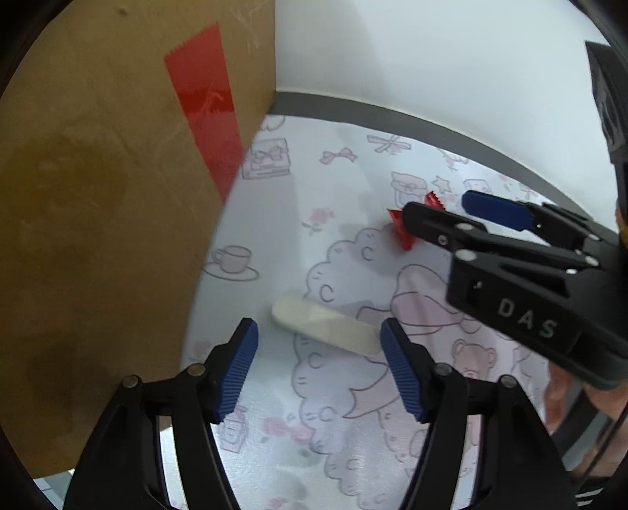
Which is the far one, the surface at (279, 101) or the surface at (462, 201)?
The surface at (279, 101).

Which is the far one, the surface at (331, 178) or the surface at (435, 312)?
The surface at (331, 178).

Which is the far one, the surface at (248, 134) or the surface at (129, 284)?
The surface at (248, 134).

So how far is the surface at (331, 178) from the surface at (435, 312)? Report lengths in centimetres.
11.8 cm.

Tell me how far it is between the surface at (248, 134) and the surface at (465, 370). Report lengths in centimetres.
22.8 cm.

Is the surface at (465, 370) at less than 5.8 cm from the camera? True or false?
False.

